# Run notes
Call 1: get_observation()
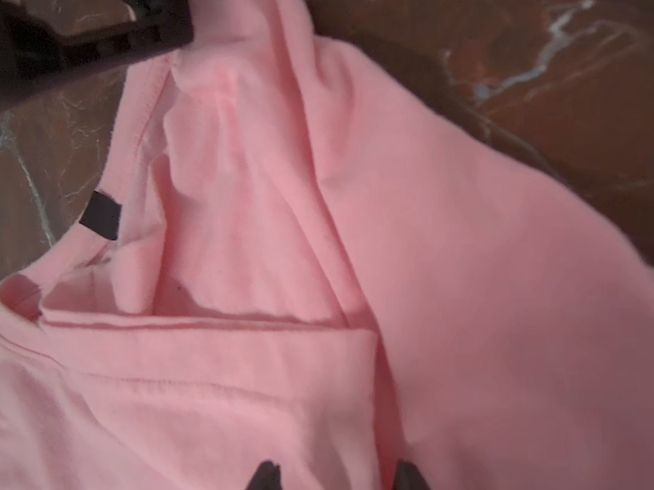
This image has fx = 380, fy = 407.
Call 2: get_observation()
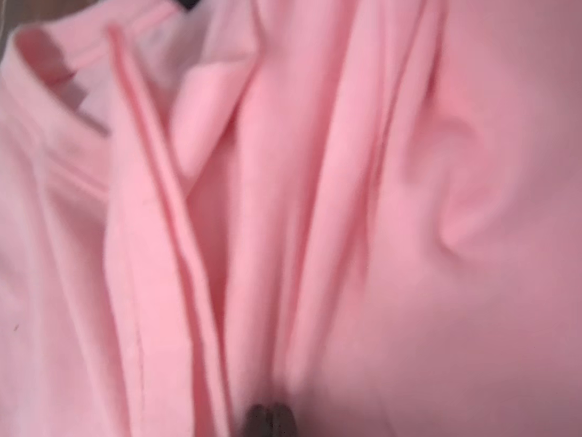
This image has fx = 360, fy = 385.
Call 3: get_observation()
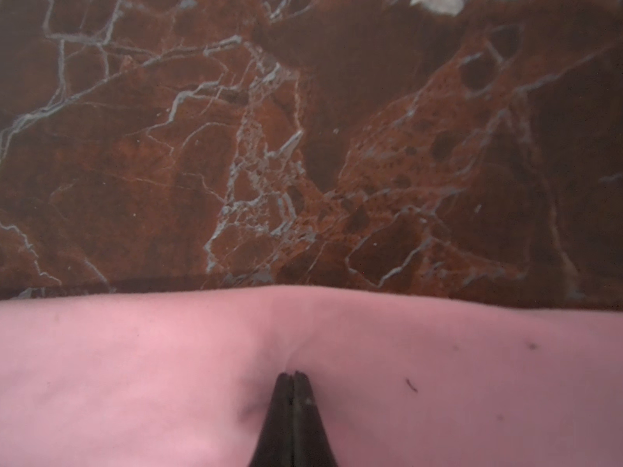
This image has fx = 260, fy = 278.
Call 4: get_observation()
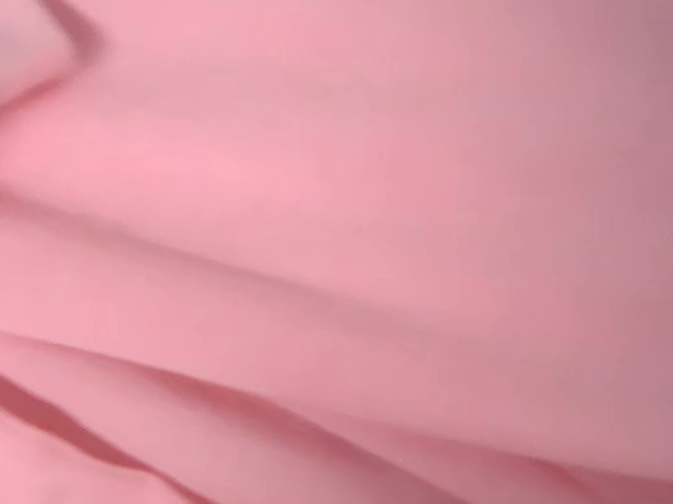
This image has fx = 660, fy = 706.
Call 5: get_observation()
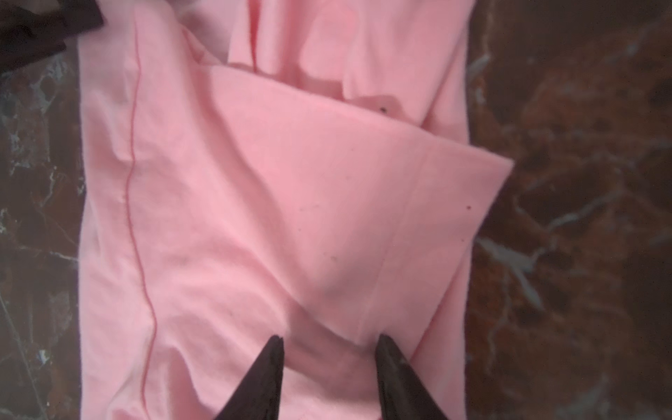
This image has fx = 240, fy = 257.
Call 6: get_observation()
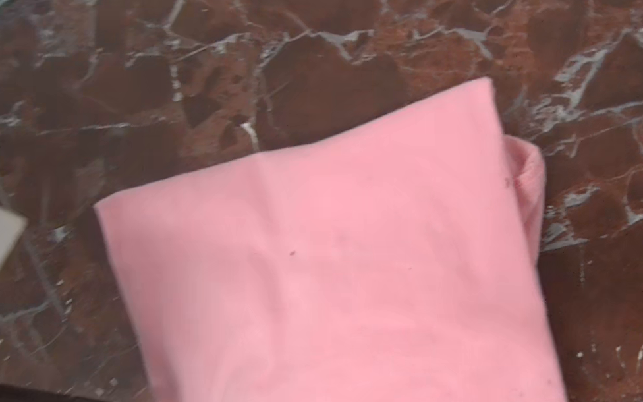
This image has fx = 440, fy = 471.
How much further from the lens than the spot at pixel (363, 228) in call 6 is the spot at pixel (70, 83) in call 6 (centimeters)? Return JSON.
{"answer_cm": 16.0}
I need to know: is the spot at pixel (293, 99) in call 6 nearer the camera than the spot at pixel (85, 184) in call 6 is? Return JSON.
{"answer": true}
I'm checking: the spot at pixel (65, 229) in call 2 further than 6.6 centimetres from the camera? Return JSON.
{"answer": true}
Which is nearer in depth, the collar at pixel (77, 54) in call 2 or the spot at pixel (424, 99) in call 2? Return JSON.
{"answer": "spot at pixel (424, 99) in call 2"}
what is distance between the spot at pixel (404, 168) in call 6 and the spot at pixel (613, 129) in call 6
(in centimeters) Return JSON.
{"answer_cm": 11.1}
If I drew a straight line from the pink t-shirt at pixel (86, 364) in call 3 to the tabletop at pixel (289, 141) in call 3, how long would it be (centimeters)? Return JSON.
{"answer_cm": 12.9}
